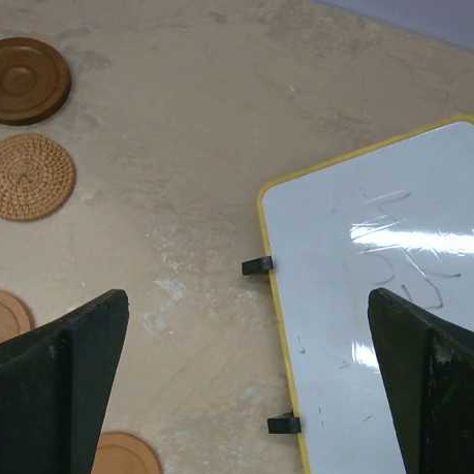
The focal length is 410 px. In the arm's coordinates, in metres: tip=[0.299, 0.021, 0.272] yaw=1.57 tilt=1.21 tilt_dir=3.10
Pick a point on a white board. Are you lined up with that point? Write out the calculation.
White board: at (407, 217)
Going straight down, the gripper lands at: (224, 351)
Error right in the image ≈ 0.150 m
Error up in the image ≈ 0.104 m
Image right, in the arm's axes = (cos(yaw), sin(yaw)) = (cos(1.57), sin(1.57)) = (0.001, 1.000)
Image up, in the arm's axes = (-sin(yaw), cos(yaw)) = (-1.000, 0.001)
Move = error right × image right + error up × image up = 0.150 × (0.001, 1.000) + 0.104 × (-1.000, 0.001) = (-0.104, 0.150) m
Goal = tip + move = (0.299, 0.021) + (-0.104, 0.150) = (0.195, 0.171) m
Length of the move = √((-0.104)² + 0.150²) = 0.183 m
Lined up (within 0.02 m)? 0.183 ≥ 0.02, so no
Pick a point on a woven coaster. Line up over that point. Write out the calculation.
Woven coaster: at (24, 176)
Going straight down, the gripper lands at: (224, 351)
Error right in the image ≈ -0.213 m
Error up in the image ≈ 0.176 m
Image right, in the arm's axes = (cos(yaw), sin(yaw)) = (cos(1.57), sin(1.57)) = (0.001, 1.000)
Image up, in the arm's axes = (-sin(yaw), cos(yaw)) = (-1.000, 0.001)
Move = error right × image right + error up × image up = -0.213 × (0.001, 1.000) + 0.176 × (-1.000, 0.001) = (-0.176, -0.213) m
Goal = tip + move = (0.299, 0.021) + (-0.176, -0.213) = (0.123, -0.192) m
Length of the move = √((-0.176)² + (-0.213)²) = 0.276 m
Lined up already (within 0.02 m)? 0.276 ≥ 0.02, so no
